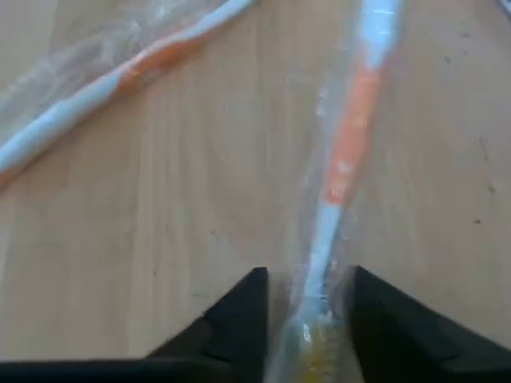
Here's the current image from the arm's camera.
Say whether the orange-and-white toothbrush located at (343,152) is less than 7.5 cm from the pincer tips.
yes
